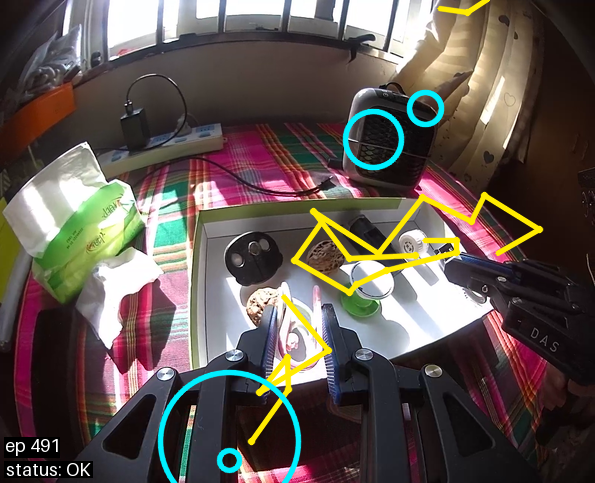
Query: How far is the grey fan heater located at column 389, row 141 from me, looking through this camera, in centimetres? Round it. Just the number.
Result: 24
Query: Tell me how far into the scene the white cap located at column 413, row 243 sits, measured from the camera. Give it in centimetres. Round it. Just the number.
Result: 20
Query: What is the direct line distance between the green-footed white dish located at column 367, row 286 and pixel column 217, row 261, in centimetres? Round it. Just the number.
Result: 12
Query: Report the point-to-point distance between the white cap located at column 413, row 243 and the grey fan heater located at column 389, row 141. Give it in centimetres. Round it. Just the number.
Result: 13
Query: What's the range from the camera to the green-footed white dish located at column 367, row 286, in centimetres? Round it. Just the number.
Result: 15
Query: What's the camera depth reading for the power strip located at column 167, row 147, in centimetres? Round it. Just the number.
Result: 29
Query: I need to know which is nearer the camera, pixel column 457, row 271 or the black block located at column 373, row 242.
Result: pixel column 457, row 271
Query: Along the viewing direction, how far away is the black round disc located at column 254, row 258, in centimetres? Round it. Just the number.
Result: 18
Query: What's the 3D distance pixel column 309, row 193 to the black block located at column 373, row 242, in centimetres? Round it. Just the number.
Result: 11
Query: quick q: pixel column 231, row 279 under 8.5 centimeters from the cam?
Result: no
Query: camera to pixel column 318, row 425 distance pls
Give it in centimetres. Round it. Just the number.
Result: 12
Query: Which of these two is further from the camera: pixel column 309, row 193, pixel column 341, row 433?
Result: pixel column 309, row 193
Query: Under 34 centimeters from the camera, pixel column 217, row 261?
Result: yes
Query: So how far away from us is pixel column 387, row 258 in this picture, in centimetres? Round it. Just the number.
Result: 19
